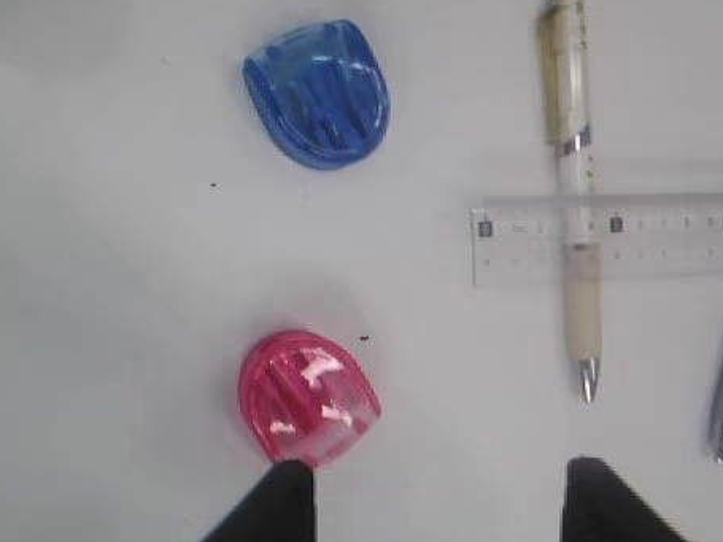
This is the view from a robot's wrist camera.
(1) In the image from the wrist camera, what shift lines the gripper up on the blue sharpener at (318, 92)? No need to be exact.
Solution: Shift 3 centimeters left and 5 centimeters up.
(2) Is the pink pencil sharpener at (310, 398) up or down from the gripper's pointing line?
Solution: You'd move down.
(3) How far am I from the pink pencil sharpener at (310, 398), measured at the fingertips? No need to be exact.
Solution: About 11 centimeters straight-line.
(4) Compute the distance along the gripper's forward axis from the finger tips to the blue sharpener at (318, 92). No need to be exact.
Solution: 13 centimeters forward.
